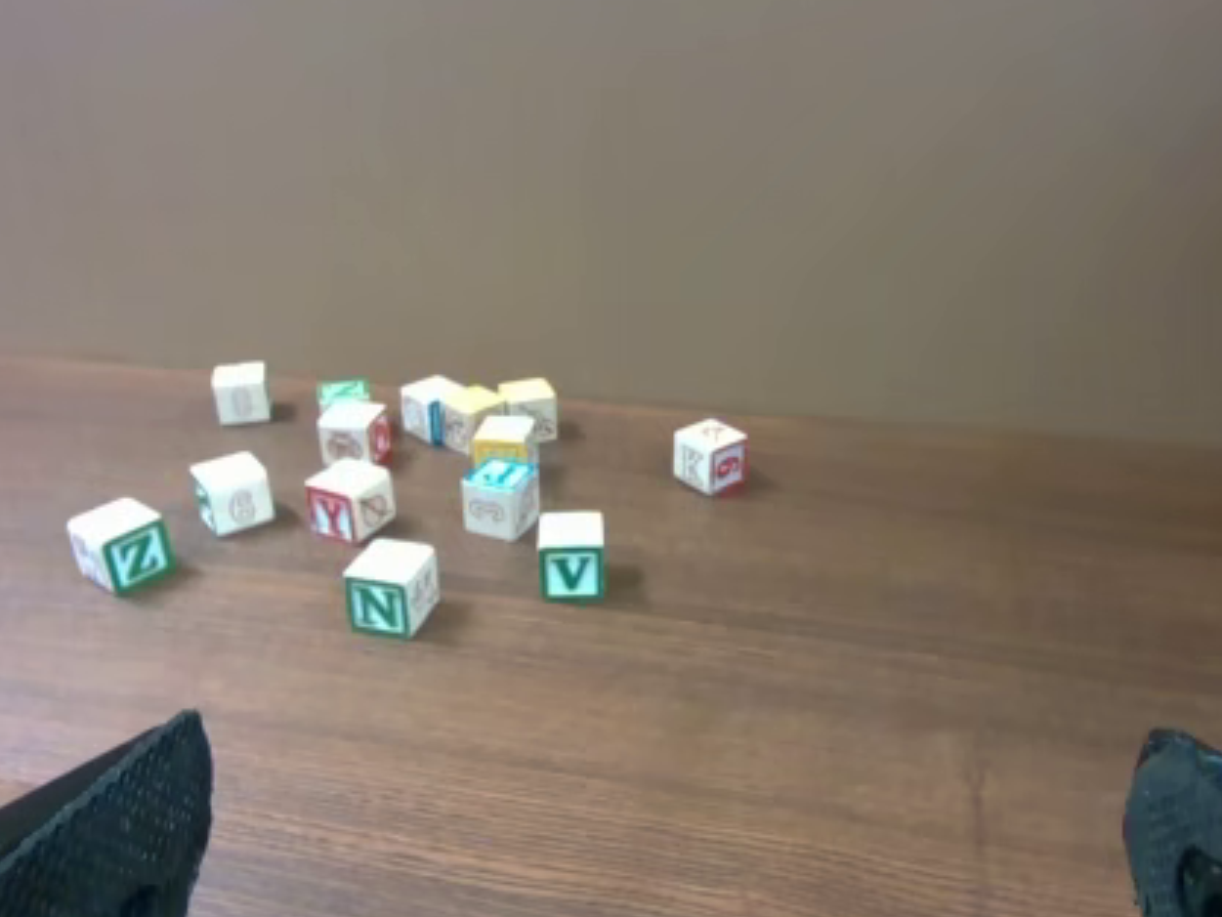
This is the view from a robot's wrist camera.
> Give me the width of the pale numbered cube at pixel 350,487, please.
4.2 centimetres, roughly.
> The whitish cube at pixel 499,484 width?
I'd put it at 3.7 centimetres.
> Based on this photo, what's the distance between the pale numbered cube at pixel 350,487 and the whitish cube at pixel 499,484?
Straight line: 7.5 centimetres.
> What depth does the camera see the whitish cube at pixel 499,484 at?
Its depth is about 48.2 centimetres.
